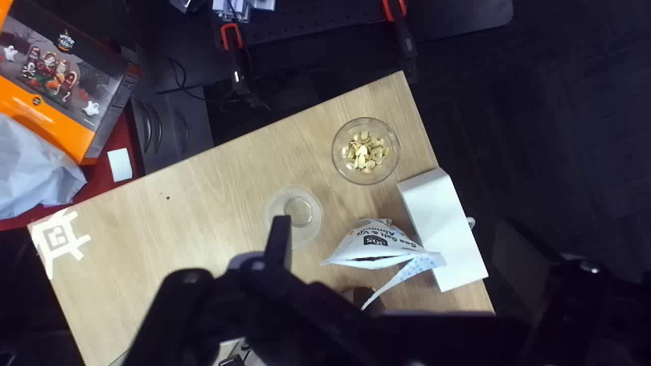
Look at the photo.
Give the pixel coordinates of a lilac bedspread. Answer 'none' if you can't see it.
none

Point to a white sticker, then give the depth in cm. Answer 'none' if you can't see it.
(59,241), 68.3cm

